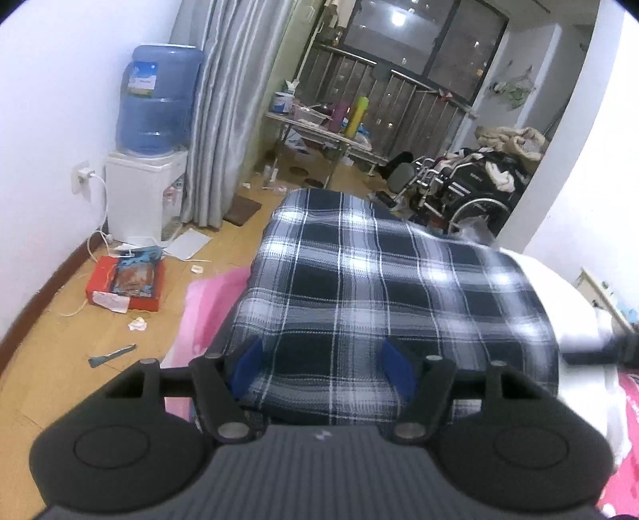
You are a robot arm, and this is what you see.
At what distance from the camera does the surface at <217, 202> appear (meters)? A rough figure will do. 1.3
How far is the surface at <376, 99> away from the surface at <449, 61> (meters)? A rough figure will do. 0.9
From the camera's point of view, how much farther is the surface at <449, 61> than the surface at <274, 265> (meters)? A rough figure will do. 2.0
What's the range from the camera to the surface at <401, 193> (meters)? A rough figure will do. 2.0
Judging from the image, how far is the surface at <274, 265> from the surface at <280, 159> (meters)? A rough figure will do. 2.3
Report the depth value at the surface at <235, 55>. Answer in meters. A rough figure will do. 0.9
